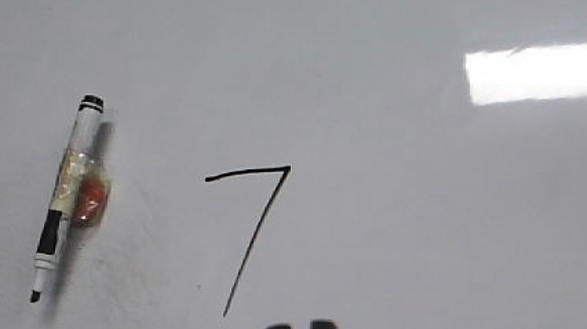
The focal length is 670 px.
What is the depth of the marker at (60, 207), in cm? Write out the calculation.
Physical span ≈ 13.6 cm
Opposite edges: (31, 301), (96, 97)
Apparent span = √((96 − 31)² + (301 − 97)²) = 214 px
Depth = focal length × physical span / apparent span = 670 × 13.6 / 214 = 42.6 cm
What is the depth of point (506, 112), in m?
0.36
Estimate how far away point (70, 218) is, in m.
0.43
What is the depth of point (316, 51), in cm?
41.8
